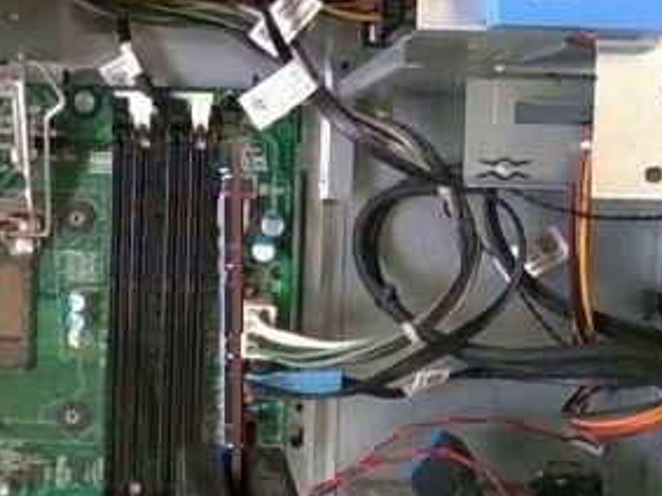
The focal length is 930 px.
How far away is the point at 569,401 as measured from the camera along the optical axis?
362 mm

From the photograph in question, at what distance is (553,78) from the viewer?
30.9 centimetres

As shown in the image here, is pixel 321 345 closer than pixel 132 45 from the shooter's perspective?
Yes

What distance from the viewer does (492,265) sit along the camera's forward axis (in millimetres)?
368

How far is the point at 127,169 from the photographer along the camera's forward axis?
33.1 centimetres

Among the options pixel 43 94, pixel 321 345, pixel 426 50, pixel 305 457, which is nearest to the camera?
pixel 426 50

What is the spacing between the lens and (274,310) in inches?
12.88

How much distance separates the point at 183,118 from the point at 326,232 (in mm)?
75

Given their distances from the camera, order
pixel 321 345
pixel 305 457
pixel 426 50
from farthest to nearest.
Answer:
pixel 305 457 > pixel 321 345 > pixel 426 50

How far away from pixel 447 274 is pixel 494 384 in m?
0.046

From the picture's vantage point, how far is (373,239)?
358 millimetres

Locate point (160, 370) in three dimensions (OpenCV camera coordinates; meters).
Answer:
(-0.063, 0.045, 0.341)

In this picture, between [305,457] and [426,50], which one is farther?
[305,457]

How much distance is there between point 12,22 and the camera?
26.7 centimetres

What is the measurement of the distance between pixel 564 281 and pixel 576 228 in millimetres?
64

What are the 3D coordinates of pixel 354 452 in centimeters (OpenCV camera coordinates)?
(0.8, 7.9, 37.0)

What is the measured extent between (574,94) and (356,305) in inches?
4.45

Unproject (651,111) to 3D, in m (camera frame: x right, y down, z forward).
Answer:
(0.066, -0.029, 0.207)

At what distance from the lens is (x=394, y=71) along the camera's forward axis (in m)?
0.228

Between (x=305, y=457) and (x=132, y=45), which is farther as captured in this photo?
(x=305, y=457)

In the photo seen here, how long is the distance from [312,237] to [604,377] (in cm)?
11.3

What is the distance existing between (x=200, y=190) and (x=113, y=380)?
0.254 ft

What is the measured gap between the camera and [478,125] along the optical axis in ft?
1.008
